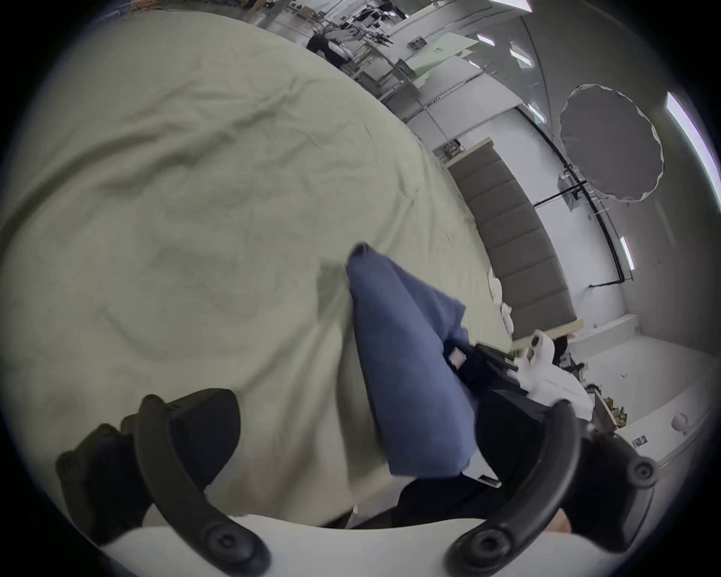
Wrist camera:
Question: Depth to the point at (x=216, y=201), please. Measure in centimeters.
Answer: 11.6

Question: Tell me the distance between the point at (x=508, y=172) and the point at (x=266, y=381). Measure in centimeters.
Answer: 137.3

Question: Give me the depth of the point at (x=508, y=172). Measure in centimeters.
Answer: 88.8

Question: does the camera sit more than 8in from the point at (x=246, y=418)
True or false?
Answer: False

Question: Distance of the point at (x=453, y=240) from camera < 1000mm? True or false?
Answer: True

